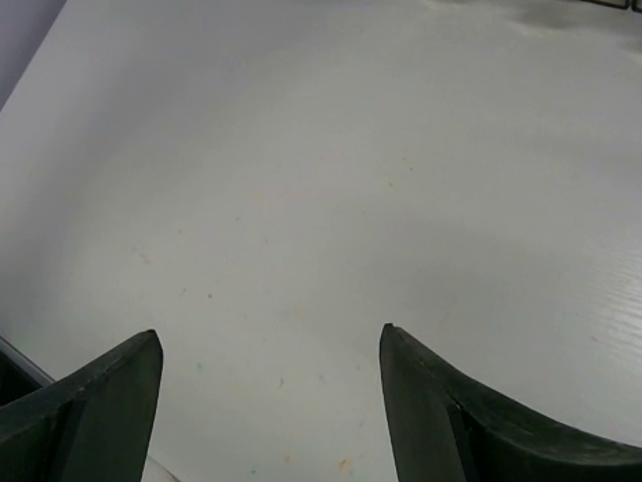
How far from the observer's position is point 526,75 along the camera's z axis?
1.250 ft

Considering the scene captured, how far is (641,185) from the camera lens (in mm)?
323

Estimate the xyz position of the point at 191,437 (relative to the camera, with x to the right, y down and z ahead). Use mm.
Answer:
(-92, 139, 376)

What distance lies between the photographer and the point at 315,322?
0.37 m

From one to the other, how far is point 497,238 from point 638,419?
4.89 inches

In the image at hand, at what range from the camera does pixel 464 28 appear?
0.42m

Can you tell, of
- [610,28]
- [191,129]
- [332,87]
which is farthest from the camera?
[191,129]

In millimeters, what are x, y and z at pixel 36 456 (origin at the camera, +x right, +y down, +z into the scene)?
(-40, 30, 73)

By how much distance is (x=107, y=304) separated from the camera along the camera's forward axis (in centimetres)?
45.9

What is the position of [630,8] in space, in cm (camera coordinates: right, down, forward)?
(19.9, -14.9, 36.9)

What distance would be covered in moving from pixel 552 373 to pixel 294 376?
0.518 feet

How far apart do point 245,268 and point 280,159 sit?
0.09 meters

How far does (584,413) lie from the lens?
288 millimetres

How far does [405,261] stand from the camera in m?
0.36

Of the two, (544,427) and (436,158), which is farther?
(436,158)

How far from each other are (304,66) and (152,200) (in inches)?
6.96

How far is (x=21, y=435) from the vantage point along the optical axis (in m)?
0.07

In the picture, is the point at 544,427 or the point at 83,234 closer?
the point at 544,427

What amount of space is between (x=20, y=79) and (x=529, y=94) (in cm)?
63.4

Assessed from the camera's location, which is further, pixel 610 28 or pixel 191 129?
pixel 191 129

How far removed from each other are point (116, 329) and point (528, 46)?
1.245 feet

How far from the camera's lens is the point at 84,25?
65.0 cm

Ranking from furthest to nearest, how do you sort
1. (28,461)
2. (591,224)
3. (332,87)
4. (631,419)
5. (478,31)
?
(332,87), (478,31), (591,224), (631,419), (28,461)
